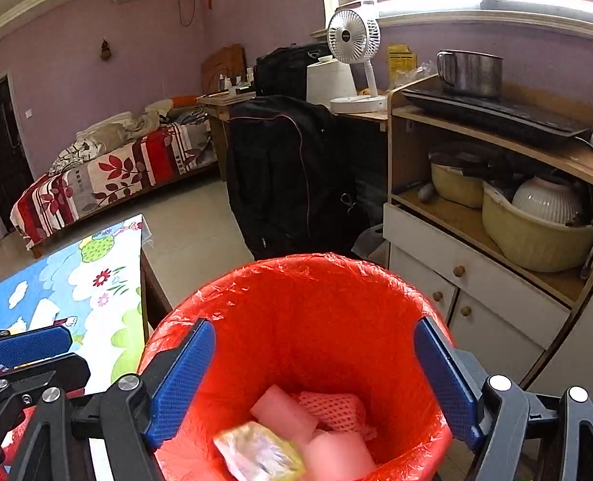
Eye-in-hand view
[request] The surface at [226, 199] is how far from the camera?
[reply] 205.5 cm
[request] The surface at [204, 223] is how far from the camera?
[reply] 182.1 cm
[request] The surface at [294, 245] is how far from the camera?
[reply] 90.3 cm
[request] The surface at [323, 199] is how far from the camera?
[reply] 82.7 cm
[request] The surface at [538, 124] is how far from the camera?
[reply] 29.8 cm
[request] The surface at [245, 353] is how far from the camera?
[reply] 32.8 cm
